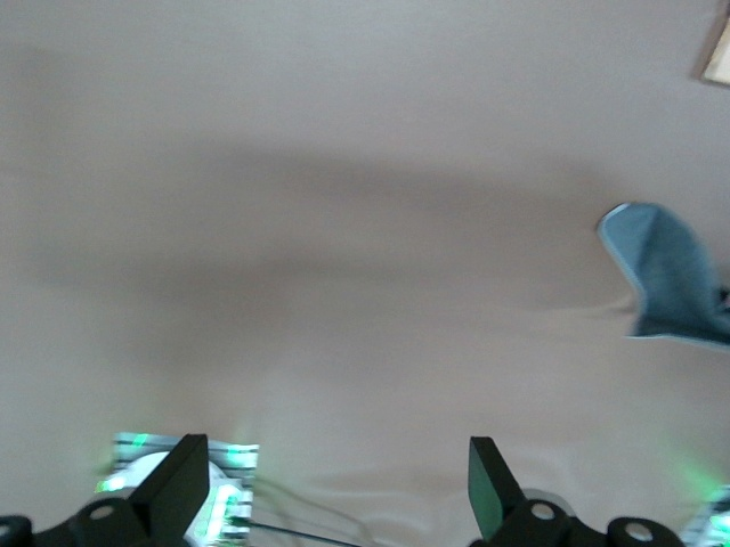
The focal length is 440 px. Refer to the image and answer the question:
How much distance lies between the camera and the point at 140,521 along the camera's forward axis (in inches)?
4.23

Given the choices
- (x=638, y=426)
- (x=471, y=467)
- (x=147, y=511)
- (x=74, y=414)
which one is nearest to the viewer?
(x=147, y=511)

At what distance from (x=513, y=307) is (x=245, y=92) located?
40.4 centimetres

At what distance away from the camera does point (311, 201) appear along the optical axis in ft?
1.606

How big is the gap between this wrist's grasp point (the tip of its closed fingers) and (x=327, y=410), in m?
0.478

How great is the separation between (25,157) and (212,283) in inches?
8.76

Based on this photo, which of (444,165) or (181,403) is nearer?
(444,165)

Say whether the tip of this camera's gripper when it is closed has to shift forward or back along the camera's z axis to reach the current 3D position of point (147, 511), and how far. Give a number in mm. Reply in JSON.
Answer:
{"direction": "back", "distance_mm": 52}

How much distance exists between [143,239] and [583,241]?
20.38 inches

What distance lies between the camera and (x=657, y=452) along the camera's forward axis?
2.362ft

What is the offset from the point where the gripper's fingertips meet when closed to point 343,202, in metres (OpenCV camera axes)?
(-0.017, -0.147, 0.329)

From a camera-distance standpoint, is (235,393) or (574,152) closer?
(574,152)

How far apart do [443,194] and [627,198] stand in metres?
0.223

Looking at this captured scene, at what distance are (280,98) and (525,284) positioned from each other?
363 mm

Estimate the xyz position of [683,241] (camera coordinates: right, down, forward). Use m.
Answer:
(0.392, -0.047, 0.544)

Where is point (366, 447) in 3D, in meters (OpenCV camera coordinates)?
(-0.003, 0.253, 0.660)

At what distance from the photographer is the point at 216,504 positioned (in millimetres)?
629

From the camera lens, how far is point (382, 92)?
447 millimetres

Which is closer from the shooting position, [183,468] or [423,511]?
[183,468]

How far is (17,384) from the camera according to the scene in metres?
0.563

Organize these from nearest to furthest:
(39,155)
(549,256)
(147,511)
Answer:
(147,511)
(39,155)
(549,256)

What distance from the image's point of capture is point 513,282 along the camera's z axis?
556mm

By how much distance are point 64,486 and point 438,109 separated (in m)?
0.736

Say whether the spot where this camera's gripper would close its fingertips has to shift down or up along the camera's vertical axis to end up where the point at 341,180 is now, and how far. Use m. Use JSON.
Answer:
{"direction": "up", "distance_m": 0.169}

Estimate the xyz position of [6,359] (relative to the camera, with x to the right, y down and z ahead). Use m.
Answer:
(-0.451, 0.101, 0.546)

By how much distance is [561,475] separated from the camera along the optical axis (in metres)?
0.724

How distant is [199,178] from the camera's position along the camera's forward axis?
0.469m
